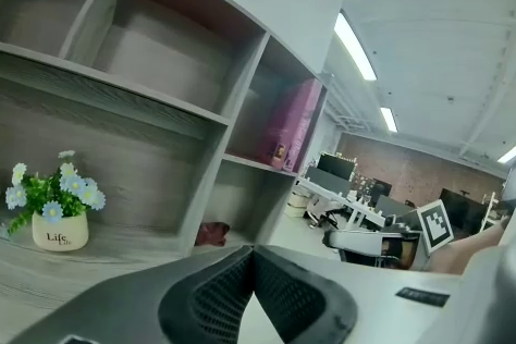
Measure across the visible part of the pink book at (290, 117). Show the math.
Physical size ≈ 24.2 cm
Edge pixels: (273, 167), (303, 83)
Apparent size = √((303 − 273)² + (167 − 83)²) = 89 px
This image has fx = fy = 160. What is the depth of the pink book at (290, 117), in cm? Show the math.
Depth = focal length × physical size ÷ apparent size = 160 × 24.2 ÷ 89 = 43.5 cm
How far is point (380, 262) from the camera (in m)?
0.187
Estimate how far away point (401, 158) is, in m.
4.176
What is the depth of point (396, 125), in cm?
367.9
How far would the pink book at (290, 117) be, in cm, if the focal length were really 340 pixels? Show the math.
Depth = focal length × physical size ÷ apparent size = 340 × 24.2 ÷ 89 = 92.4 cm
